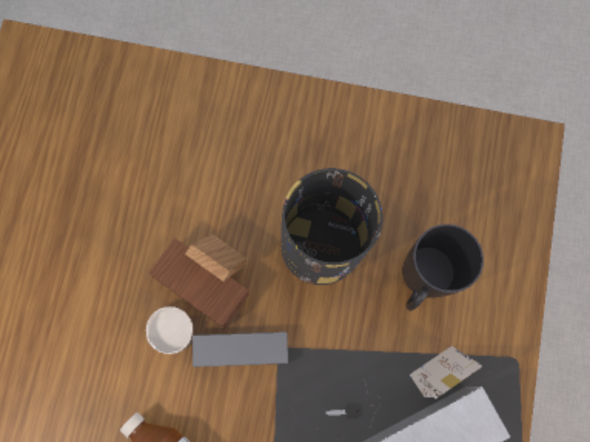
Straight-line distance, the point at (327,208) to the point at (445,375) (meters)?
0.269
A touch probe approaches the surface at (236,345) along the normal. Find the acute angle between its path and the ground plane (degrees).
90
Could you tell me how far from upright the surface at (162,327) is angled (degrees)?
89
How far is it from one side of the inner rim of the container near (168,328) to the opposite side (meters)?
0.059
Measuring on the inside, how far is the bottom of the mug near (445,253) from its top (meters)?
0.101
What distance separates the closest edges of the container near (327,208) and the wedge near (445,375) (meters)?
0.153
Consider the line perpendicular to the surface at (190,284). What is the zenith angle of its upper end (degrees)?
0
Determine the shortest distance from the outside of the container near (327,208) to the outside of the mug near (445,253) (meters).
0.052
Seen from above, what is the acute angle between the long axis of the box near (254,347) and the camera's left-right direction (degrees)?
3
